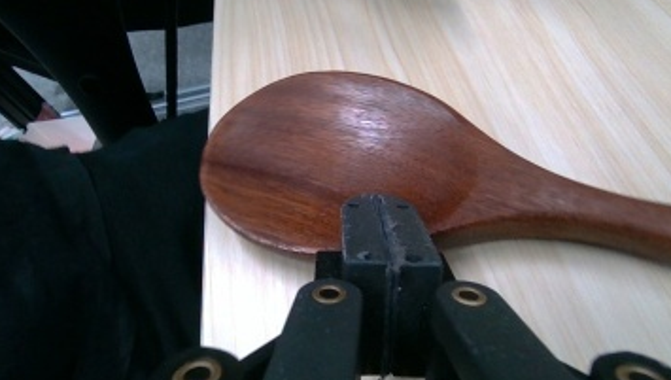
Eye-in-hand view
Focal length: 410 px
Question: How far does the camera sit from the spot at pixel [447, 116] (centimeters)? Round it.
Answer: 12

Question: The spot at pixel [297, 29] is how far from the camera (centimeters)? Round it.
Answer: 19

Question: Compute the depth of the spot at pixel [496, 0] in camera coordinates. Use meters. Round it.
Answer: 0.18

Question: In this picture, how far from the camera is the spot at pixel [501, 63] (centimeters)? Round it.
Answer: 16

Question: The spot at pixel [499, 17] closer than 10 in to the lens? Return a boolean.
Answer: True

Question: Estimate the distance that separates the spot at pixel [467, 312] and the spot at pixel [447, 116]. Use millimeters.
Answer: 68

